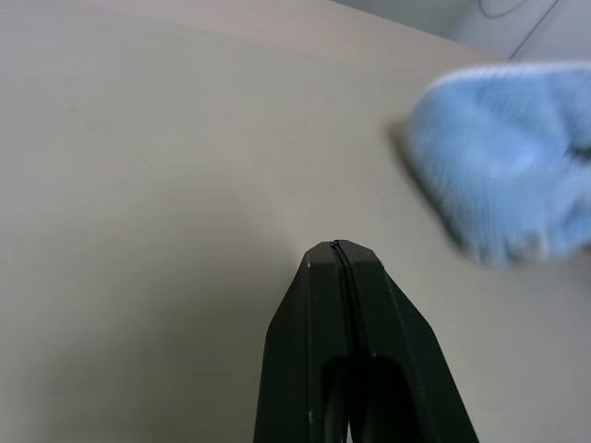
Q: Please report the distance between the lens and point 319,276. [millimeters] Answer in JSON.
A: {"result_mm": 71}
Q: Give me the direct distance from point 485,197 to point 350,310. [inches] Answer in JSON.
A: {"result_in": 5}
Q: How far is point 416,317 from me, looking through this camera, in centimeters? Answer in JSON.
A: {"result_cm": 7}
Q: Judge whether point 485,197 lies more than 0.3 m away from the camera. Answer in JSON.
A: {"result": false}
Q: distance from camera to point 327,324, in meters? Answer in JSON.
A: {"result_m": 0.06}
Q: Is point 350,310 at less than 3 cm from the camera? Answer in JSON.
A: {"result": false}
